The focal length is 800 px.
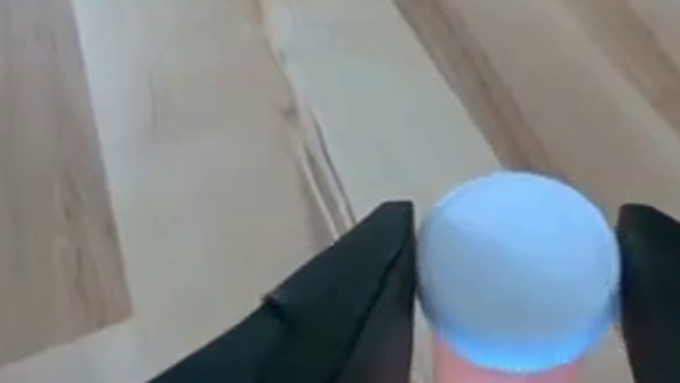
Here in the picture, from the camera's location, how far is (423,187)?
0.185 m

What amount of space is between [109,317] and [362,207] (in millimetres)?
57

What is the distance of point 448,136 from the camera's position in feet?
0.638

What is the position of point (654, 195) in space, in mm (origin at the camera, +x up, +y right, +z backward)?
(-1, 71, -174)

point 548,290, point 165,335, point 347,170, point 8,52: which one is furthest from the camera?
point 8,52

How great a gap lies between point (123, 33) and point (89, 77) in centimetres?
1.9

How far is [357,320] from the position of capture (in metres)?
0.073

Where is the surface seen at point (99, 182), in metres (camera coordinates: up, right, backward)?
(0.003, -0.056, -0.199)

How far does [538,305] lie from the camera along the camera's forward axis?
93 mm

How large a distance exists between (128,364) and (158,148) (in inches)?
2.28

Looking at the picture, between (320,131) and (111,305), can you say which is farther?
(320,131)

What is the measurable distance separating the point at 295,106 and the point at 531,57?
0.210 ft

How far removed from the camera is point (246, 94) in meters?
0.213

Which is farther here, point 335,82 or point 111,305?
point 335,82

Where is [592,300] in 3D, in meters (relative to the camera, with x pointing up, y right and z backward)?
(-0.013, 0.030, -0.093)

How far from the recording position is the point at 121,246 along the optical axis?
0.611ft

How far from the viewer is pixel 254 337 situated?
71 millimetres

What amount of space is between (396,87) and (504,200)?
11.0cm

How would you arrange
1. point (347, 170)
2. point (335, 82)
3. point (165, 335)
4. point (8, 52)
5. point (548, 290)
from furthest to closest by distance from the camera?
point (8, 52)
point (335, 82)
point (347, 170)
point (165, 335)
point (548, 290)

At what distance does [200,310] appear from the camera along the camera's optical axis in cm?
17.2

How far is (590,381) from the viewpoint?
0.488 ft
